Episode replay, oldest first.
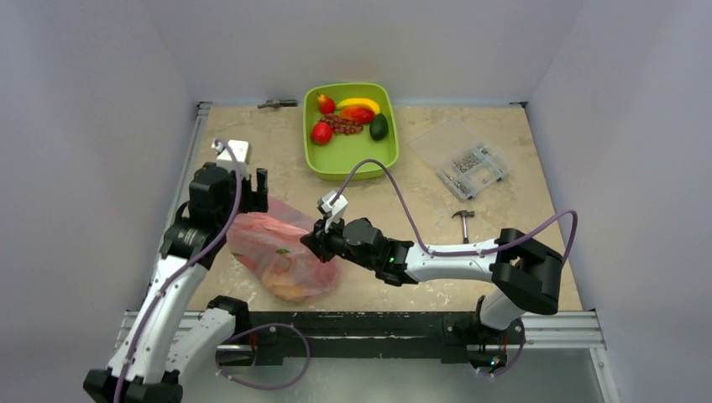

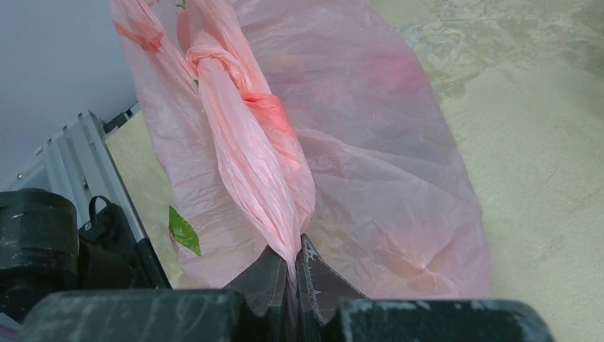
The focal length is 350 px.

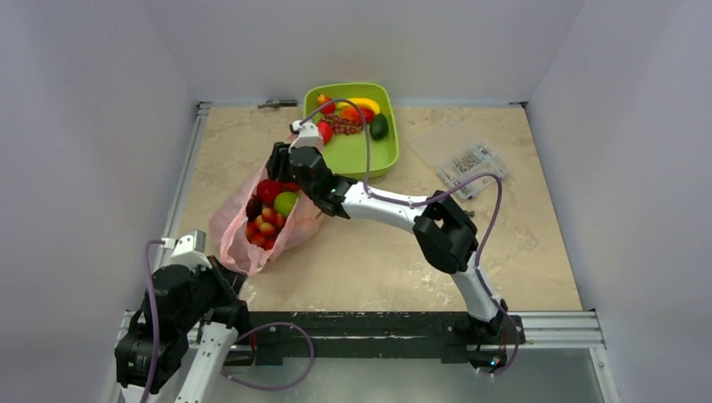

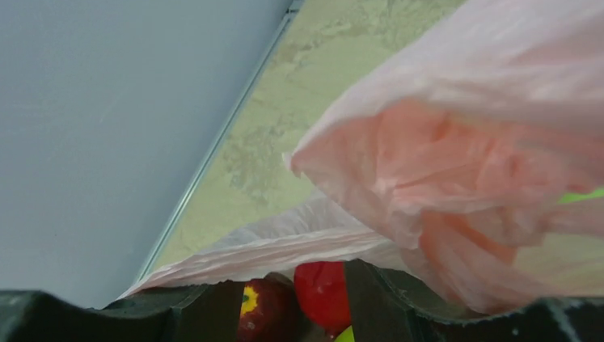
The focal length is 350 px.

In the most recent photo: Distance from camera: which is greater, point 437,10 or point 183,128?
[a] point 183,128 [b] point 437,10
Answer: a
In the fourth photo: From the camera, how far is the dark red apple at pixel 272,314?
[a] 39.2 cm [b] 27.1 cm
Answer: b
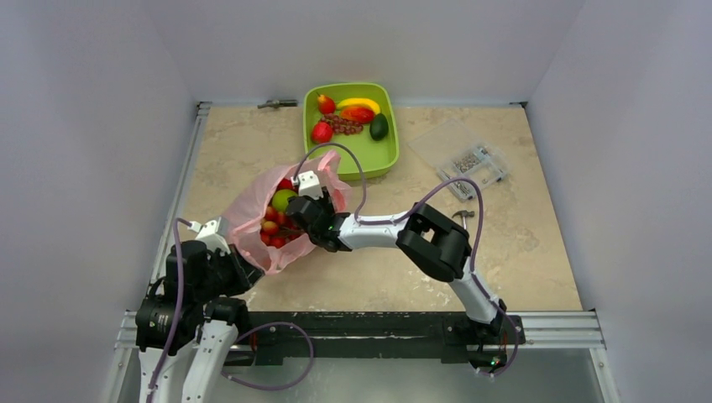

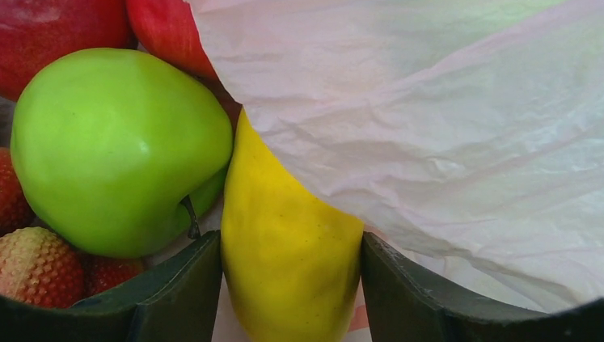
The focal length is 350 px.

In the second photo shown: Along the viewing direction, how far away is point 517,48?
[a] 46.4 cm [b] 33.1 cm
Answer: b
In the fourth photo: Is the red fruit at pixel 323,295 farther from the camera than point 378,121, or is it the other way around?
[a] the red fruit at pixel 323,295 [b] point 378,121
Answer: a
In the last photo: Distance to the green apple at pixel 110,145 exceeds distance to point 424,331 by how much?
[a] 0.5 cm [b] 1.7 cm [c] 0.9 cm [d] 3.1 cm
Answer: d
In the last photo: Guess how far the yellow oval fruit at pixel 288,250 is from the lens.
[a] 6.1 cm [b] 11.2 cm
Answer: b
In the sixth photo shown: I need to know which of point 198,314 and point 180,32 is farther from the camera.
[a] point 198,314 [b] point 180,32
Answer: b
